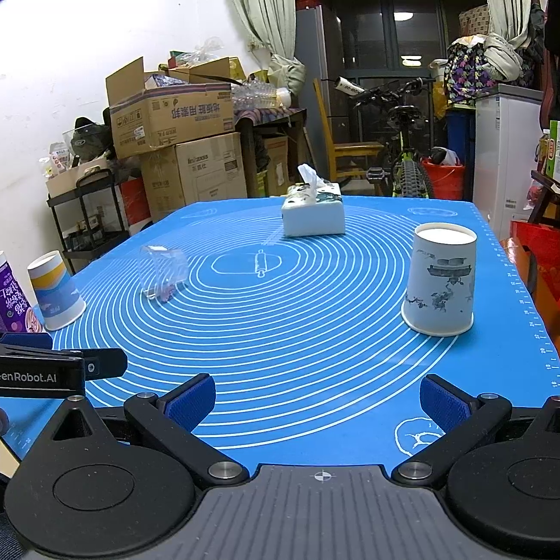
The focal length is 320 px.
Seen from the camera, which direction should I sweep my arm to get from the bicycle over to the yellow-and-blue cup: left or right?
Answer:
left
Numbering them 1 and 2 from the right in this photo, which gets number 1, the yellow-and-blue cup or the bicycle?
Answer:
the bicycle
A time-of-flight sensor at the camera times light round trips. Which gives the longer round trip: the bicycle or the yellow-and-blue cup?
Answer:
the bicycle
Would it be correct to say the yellow-and-blue cup sits farther from the lens than the bicycle?
Answer:
no
Rejecting the object shown higher in the frame, which of the yellow-and-blue cup or the bicycle would be chosen?
Answer:
the yellow-and-blue cup
